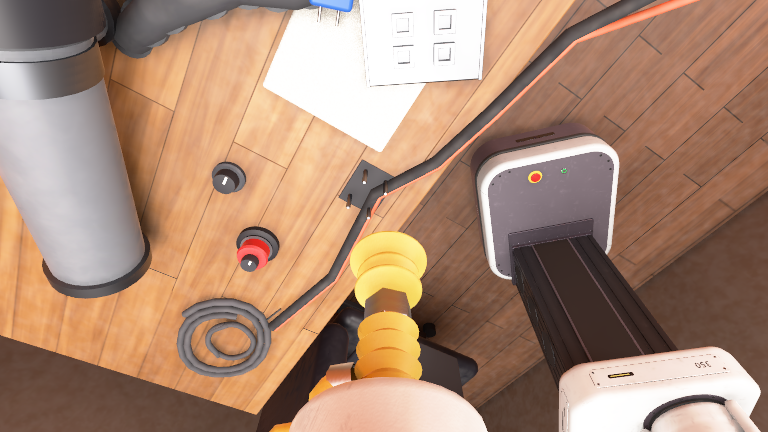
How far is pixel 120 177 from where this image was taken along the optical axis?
2.266 ft

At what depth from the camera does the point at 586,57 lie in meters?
1.360

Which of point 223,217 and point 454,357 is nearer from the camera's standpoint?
point 223,217

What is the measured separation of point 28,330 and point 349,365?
1.480 meters

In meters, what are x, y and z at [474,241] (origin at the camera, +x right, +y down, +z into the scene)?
(0.430, 0.121, 1.813)

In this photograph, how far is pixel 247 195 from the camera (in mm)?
853

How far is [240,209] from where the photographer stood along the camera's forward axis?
874 millimetres

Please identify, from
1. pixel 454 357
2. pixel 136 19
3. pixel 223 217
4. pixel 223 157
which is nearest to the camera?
pixel 136 19

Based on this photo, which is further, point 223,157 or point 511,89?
point 223,157

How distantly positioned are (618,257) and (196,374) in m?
1.879

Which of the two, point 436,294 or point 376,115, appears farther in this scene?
point 436,294

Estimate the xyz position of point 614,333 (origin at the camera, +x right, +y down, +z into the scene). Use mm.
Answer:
(664, 338, 1098)

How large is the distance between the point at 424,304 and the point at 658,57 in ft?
4.794

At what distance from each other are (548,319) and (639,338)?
23.7cm

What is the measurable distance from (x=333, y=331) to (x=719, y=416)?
1.084 metres

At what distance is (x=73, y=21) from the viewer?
483 millimetres

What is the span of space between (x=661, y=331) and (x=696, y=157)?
90.5 centimetres

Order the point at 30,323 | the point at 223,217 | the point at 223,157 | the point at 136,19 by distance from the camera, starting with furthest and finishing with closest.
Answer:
the point at 30,323 → the point at 223,217 → the point at 223,157 → the point at 136,19

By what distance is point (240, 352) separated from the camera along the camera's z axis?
115.6 cm

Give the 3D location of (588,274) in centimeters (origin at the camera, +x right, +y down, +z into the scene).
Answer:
(69.6, 19.9, 129.7)

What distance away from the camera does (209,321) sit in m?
1.082

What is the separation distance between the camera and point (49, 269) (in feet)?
2.514

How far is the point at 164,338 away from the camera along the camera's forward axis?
112.5 centimetres
